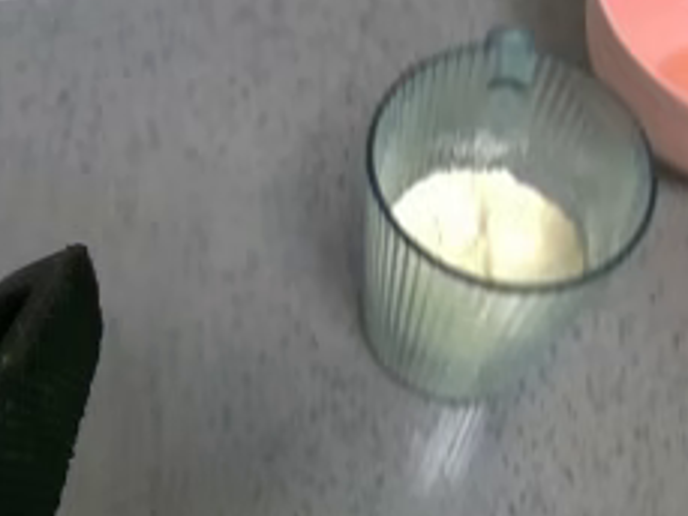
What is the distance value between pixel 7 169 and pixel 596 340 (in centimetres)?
24.0

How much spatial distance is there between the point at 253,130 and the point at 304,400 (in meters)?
0.119

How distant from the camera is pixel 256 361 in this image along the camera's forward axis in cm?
35.8

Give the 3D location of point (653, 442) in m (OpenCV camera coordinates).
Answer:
(0.114, 0.068, 0.351)

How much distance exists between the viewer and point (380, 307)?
1.055 feet

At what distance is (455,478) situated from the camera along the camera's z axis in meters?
0.340

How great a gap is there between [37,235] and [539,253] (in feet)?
0.629

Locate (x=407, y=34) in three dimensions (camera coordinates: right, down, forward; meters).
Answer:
(0.028, -0.098, 0.434)

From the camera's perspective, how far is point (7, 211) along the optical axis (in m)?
0.382

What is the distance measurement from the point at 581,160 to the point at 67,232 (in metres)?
0.197

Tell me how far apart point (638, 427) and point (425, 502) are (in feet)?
0.281

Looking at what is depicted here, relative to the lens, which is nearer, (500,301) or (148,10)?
(500,301)

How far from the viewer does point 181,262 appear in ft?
1.232

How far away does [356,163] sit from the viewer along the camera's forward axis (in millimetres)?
401

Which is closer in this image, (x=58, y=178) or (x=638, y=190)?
(x=638, y=190)

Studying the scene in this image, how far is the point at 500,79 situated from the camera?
0.298m

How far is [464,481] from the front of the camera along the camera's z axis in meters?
0.340

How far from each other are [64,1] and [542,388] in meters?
0.262

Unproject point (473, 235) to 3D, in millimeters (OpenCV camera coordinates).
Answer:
(42, -7, 318)

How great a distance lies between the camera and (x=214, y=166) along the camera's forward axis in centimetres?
39.7
